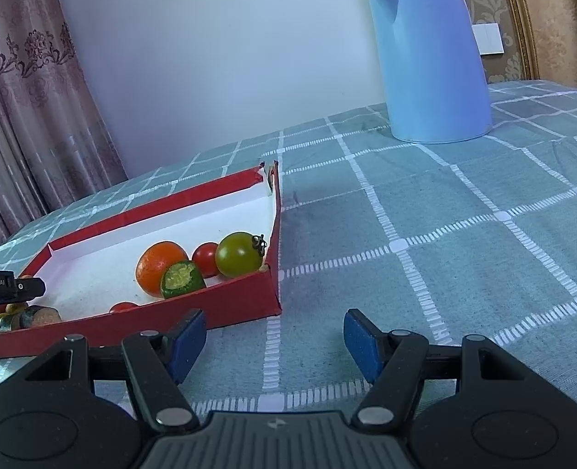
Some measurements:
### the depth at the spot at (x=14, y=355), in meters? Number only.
0.223

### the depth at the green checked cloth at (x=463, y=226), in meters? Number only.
0.223

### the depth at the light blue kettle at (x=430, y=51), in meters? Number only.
0.330

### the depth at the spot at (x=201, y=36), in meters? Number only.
0.998

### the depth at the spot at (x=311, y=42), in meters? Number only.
0.941

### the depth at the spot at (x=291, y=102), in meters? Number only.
1.061

